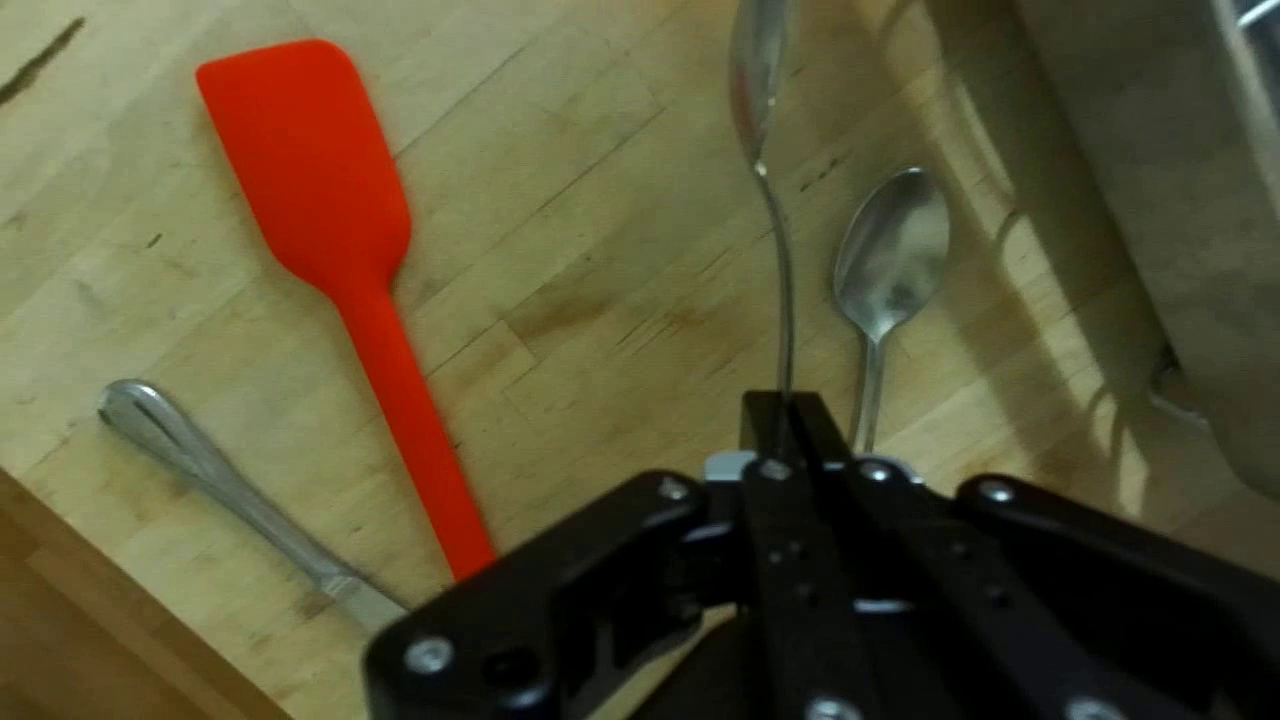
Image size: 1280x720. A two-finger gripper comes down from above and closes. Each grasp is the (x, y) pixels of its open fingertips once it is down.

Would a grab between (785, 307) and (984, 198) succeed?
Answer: Yes

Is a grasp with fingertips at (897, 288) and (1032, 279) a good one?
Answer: No

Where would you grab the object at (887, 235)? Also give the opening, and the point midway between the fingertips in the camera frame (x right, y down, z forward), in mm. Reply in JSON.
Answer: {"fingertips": [[810, 263], [955, 272]], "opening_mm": 57, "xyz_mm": [92, -37, 283]}

